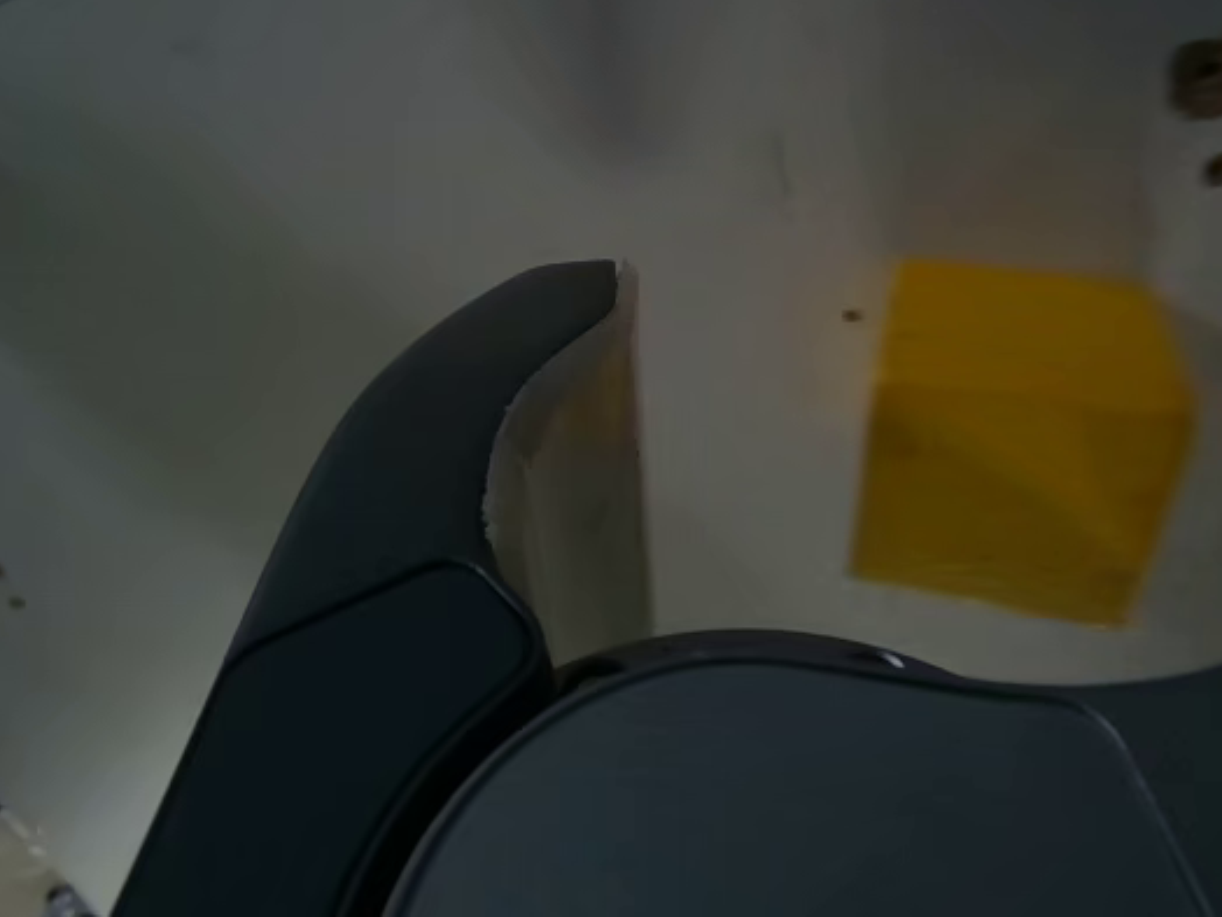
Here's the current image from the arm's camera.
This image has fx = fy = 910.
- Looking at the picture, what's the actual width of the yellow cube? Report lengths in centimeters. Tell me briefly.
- Something like 3.8 cm.
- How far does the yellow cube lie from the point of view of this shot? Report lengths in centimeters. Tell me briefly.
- 11.3 cm.
